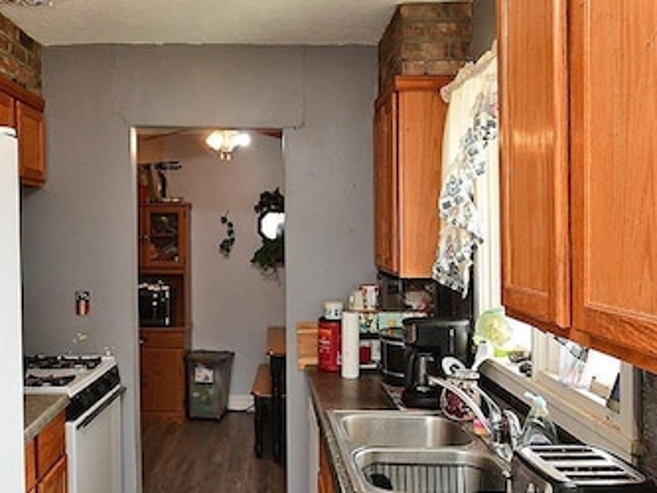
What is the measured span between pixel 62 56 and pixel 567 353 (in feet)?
9.42

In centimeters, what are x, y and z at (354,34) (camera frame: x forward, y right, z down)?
(360, 11, -102)

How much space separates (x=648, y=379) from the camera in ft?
4.91

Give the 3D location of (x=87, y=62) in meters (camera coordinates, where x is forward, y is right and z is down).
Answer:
(3.67, -1.23, -0.94)

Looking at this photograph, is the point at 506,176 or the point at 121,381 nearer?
the point at 506,176

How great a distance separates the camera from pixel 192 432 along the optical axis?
5.88 metres

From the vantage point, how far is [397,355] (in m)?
3.05

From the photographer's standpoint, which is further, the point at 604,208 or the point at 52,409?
the point at 52,409

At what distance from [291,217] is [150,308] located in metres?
3.11

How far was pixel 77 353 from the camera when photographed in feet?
12.0

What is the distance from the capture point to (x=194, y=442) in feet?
18.3

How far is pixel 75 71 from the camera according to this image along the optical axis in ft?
12.0

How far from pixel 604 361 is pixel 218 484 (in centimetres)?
330

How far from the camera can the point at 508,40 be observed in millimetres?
1443

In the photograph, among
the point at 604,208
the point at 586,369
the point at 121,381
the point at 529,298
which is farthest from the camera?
the point at 121,381

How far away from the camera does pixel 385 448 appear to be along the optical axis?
7.30 ft

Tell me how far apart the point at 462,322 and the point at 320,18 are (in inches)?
60.0

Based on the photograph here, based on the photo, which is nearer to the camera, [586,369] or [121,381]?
[586,369]

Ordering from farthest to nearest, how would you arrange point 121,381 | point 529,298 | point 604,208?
point 121,381 > point 529,298 > point 604,208

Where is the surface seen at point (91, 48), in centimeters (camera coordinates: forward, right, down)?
(367, -121, -101)

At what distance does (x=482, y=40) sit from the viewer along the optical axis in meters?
3.06

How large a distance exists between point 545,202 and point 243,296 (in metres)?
5.74

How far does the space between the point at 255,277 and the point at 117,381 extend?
3321 mm
